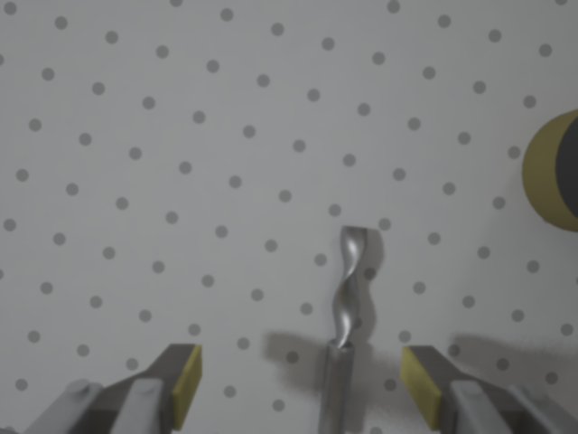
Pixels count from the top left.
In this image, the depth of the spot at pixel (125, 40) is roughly 117 mm.
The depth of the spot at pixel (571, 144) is 98 mm.
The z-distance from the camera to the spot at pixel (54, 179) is 119 mm.
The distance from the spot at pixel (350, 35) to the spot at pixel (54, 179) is 123 mm.
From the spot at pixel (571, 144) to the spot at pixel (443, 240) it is 48 mm.
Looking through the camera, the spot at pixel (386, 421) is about 121 mm away.
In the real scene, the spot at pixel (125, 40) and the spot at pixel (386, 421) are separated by 174 mm, point to point.
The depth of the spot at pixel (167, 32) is 117 mm.
